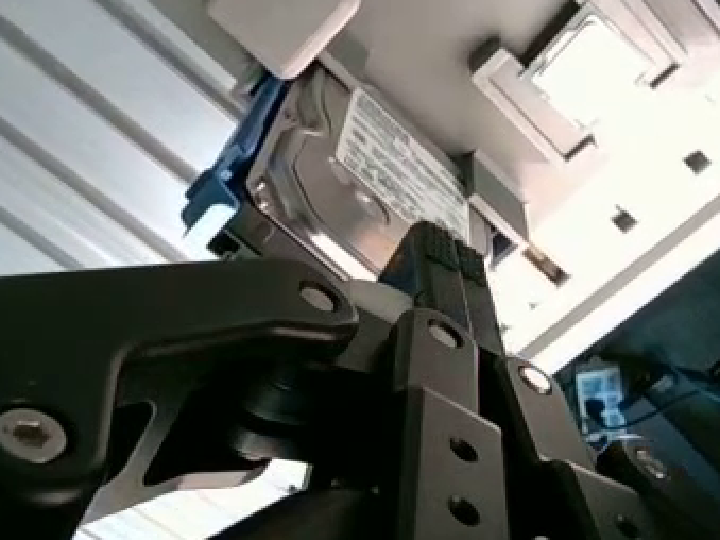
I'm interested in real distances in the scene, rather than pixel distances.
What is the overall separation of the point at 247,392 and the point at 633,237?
312mm

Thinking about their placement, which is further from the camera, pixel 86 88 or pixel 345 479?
pixel 86 88

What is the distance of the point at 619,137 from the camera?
352 millimetres

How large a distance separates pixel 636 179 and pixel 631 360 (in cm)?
108.2

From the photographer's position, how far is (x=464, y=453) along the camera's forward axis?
95 mm

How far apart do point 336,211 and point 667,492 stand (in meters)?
0.145

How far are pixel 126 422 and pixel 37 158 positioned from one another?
0.323m

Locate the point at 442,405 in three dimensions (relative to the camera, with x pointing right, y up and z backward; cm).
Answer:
(1.0, -1.6, -9.9)

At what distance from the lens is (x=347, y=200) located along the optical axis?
24.9cm

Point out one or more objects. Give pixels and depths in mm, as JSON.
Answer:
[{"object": "disk", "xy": [383, 162], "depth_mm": 291}]

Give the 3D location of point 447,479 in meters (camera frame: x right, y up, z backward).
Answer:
(0.009, -0.022, -0.086)

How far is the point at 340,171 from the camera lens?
10.21 inches

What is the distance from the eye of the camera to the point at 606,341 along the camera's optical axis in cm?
137.4

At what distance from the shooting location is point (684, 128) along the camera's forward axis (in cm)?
35.7

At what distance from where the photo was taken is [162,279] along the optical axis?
3.98 inches

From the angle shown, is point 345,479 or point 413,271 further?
point 413,271

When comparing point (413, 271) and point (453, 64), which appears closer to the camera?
point (413, 271)

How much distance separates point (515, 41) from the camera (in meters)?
0.339
